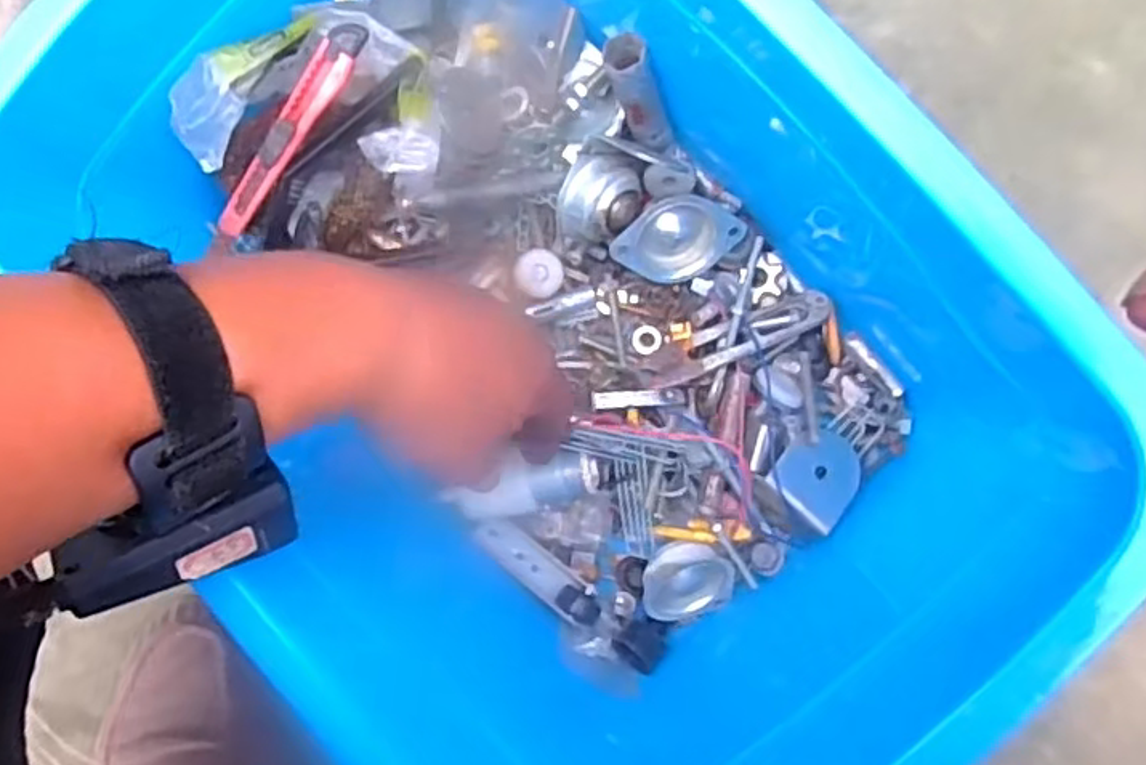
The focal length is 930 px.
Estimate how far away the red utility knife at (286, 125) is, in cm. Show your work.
Edge pixels: (355, 24), (224, 249)
True size across the line of sight ≈ 11.9 cm
Size in pixels = √((355 − 224)² + (249 − 24)²) = 260 px
Depth = focal length × true size / size in pixels = 930 × 11.9 / 260 = 42.6 cm
